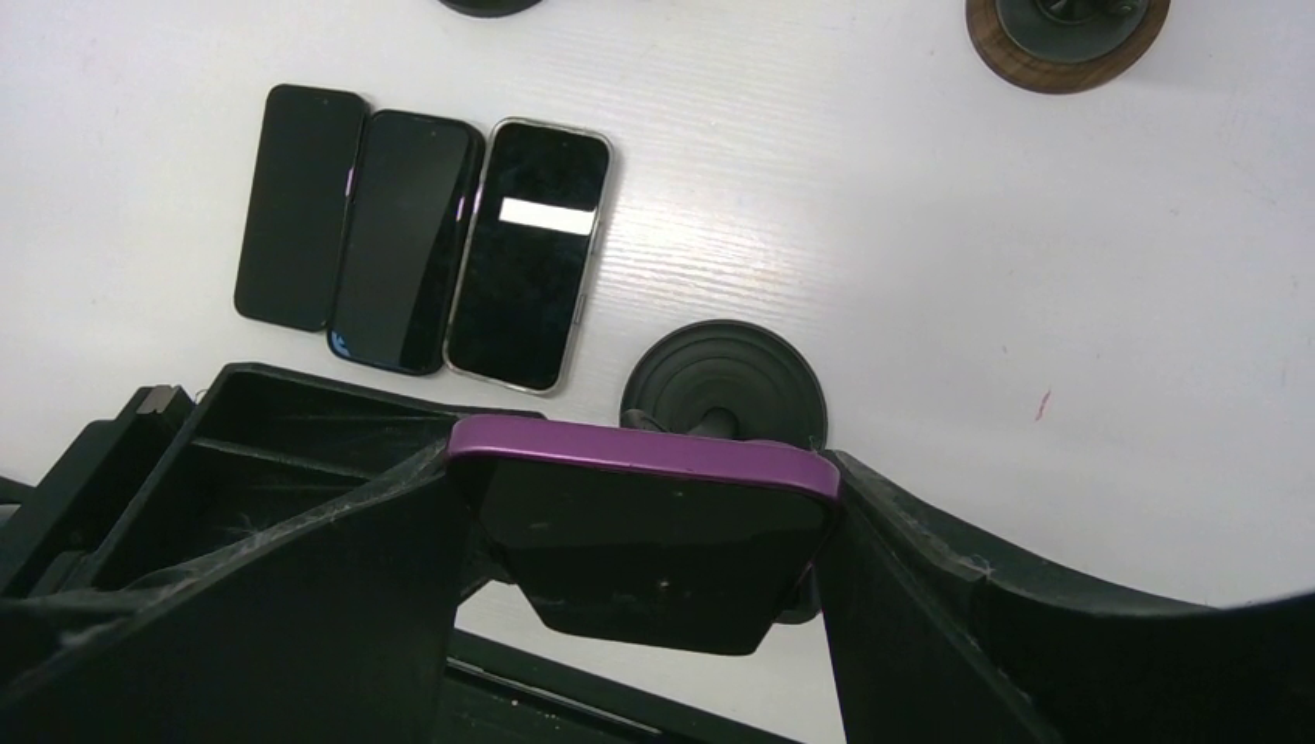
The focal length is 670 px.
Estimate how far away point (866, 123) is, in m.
0.358
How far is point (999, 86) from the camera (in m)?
0.346
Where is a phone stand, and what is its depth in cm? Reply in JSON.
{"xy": [1056, 45], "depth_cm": 33.1}
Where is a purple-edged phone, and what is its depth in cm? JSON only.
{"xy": [659, 530], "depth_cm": 12.7}
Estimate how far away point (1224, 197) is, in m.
0.329
